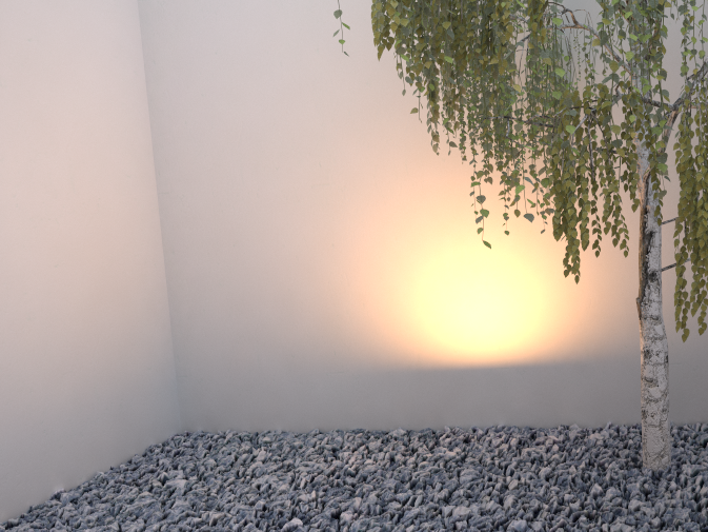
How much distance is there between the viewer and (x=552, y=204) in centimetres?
385

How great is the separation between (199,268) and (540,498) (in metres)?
2.14

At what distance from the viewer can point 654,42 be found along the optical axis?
234 cm

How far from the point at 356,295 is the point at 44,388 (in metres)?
1.25

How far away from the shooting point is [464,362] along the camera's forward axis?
4101 mm

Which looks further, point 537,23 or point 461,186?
point 461,186

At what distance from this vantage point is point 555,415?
3954mm

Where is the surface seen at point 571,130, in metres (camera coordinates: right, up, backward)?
(0.57, 0.37, -2.38)

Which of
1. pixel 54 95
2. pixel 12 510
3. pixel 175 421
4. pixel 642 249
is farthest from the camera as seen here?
pixel 175 421

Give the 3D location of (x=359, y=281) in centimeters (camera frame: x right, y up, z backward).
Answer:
(3, -7, -427)

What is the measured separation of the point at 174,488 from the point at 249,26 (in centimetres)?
202

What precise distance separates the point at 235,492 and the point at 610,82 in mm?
2225

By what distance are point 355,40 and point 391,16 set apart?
1.85m

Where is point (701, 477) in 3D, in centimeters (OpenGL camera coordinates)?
(125, -78, -303)

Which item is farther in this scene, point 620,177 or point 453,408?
point 453,408

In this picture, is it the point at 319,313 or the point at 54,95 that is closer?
the point at 54,95

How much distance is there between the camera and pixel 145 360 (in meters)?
4.51

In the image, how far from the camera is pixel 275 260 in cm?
442

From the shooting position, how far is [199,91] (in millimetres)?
4465

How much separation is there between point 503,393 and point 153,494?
1.45 m

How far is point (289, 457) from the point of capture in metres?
4.13

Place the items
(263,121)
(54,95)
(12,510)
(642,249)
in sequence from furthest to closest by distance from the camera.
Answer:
(263,121), (54,95), (12,510), (642,249)

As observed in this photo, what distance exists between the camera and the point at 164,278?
4.65 metres
